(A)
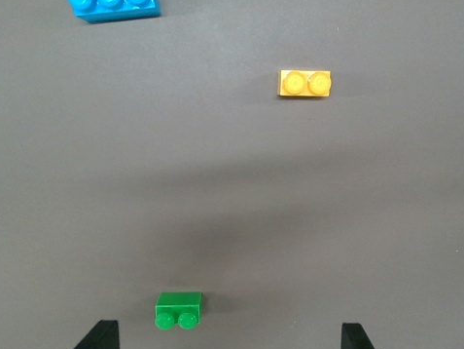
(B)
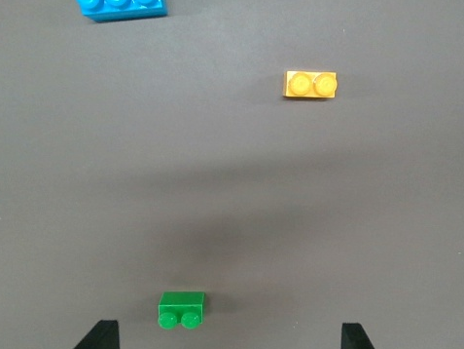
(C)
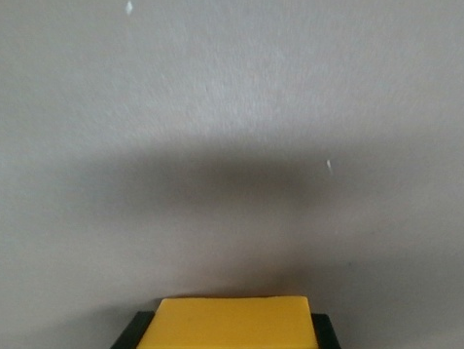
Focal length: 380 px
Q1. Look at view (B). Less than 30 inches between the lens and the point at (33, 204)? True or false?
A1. true

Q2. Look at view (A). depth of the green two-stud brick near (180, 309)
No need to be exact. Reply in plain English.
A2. 21 inches, roughly.

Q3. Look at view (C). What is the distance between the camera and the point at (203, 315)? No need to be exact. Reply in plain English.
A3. The camera is 6 inches from the point at (203, 315).

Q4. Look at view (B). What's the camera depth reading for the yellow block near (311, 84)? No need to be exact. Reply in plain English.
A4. Somewhere near 18 inches.

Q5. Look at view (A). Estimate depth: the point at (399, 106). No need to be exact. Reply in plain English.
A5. It's about 20 inches away.

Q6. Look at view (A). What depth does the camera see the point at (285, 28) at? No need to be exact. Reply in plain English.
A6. Close to 19 inches.

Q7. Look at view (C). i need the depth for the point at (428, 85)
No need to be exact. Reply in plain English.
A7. Around 6 inches.

